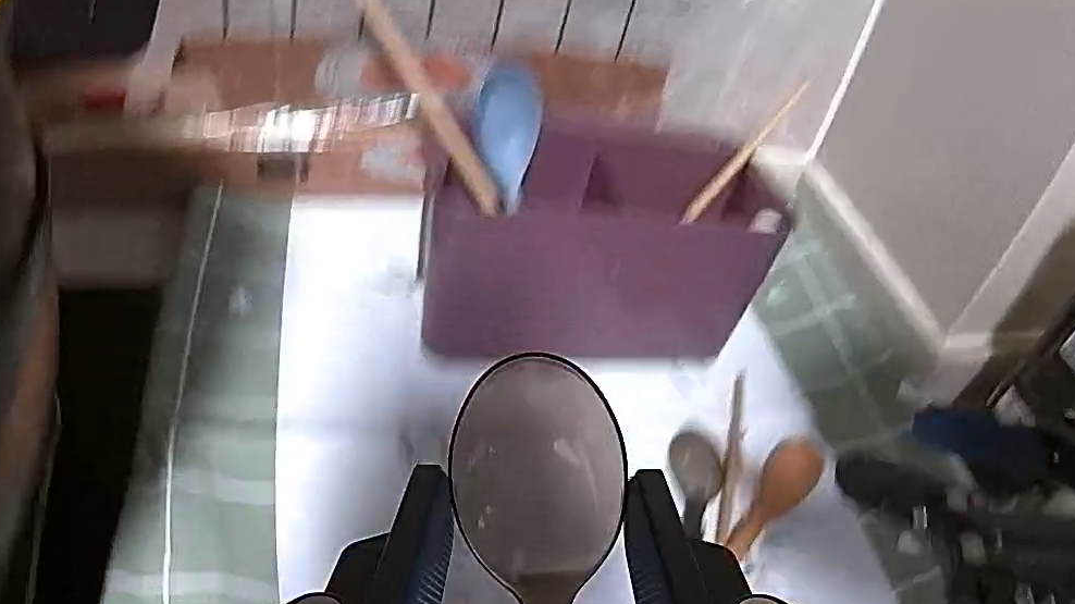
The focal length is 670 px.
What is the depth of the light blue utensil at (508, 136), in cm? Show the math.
Real size ≈ 3.4 cm
Endpoints: (472, 127), (536, 143)
Apparent size = √((536 − 472)² + (143 − 127)²) = 66 px
Depth = focal length × real size / apparent size = 670 × 3.4 / 66 = 34.5 cm
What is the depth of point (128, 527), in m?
0.234
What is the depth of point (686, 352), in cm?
37.9
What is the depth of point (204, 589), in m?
0.223
